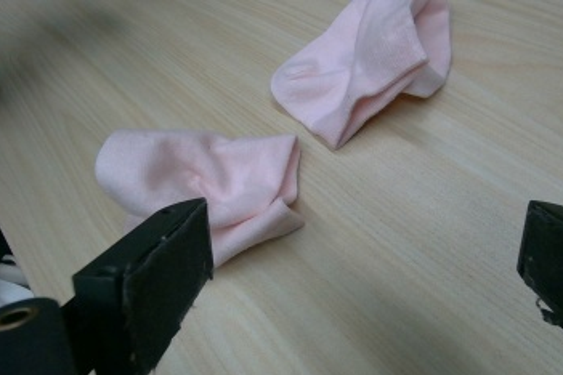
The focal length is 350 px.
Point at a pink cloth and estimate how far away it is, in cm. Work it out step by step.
Location: (161, 167)
Opposite edges: (110, 195), (292, 201)
Apparent size = sqrt((292 - 110)**2 + (201 - 195)**2) = 182 px
Real size ~ 7.7 cm
Distance = focal length * real size / apparent size = 350 * 7.7 / 182 = 14.8 cm
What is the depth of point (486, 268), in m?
0.14
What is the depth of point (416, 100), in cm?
18.7
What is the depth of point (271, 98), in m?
0.21
